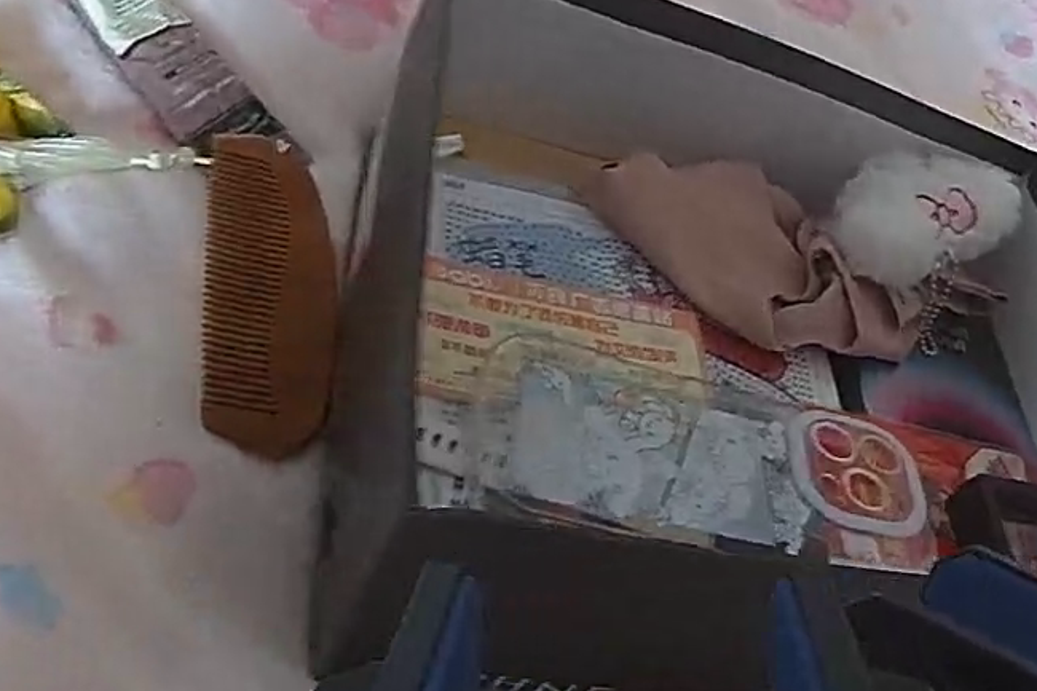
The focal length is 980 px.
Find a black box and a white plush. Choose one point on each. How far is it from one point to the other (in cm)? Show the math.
Black box: at (527, 42), depth ~ 36.5 cm
White plush: at (918, 216), depth ~ 38.5 cm
Difference across the image ~ 17.0 cm
Depth difference = 38.5 - 36.5 = 2.0 cm
Straight-line distance = sqrt(difference across the image**2 + depth difference**2) = sqrt(17.0**2 + 2.0**2) = 17.1 cm
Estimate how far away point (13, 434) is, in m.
0.240
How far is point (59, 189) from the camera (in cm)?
29.6
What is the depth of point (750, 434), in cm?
31.0
